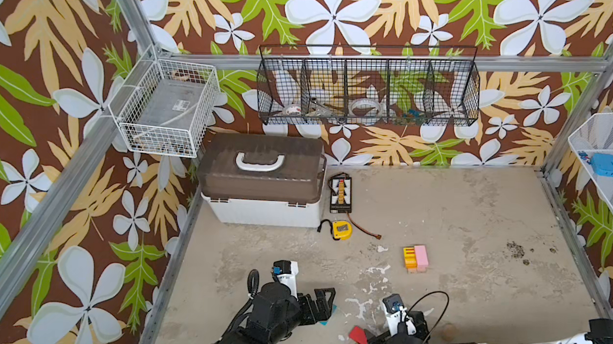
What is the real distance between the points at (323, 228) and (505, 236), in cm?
54.0
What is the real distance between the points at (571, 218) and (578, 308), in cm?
33.0
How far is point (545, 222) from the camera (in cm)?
110.0
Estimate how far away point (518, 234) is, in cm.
105.9
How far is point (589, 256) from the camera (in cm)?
106.6
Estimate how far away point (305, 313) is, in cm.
75.5
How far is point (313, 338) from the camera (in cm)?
87.0
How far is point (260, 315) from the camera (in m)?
0.643
